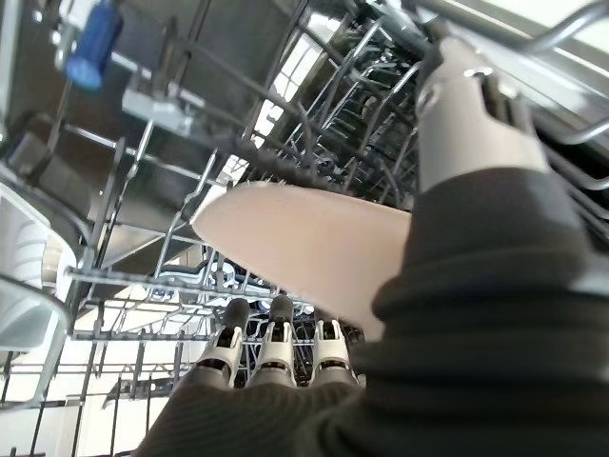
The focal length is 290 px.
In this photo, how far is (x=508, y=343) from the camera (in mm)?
46

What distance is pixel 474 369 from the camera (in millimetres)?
47

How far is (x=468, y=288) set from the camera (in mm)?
50

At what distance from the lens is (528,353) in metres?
0.045

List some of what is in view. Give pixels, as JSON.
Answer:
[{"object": "plate", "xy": [304, 243]}]

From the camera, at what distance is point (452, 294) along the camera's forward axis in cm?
5.1

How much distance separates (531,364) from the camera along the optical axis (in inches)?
1.77

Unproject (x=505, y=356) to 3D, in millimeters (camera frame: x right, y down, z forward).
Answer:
(32, 20, 45)

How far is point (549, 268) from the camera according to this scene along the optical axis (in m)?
0.046

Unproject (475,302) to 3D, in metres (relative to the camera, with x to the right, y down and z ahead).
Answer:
(0.030, 0.012, 0.050)

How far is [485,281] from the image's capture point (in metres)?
0.049
